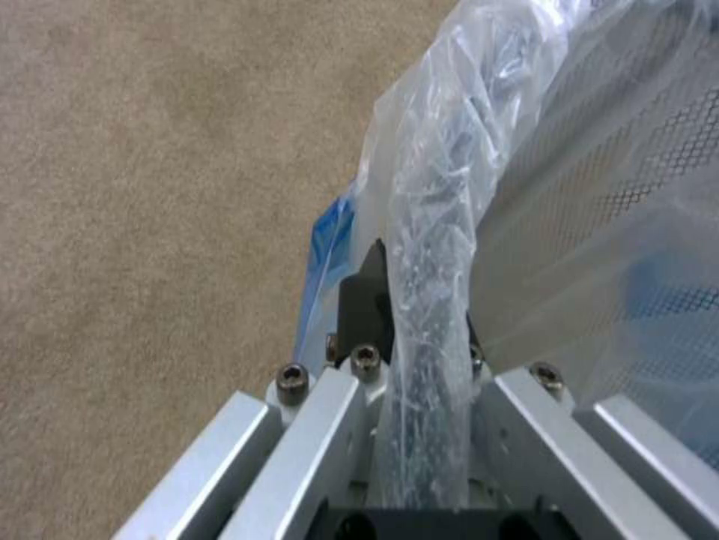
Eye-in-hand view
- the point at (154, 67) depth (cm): 42
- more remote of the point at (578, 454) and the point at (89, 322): point at (89, 322)
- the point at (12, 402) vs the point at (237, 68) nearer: point at (12, 402)
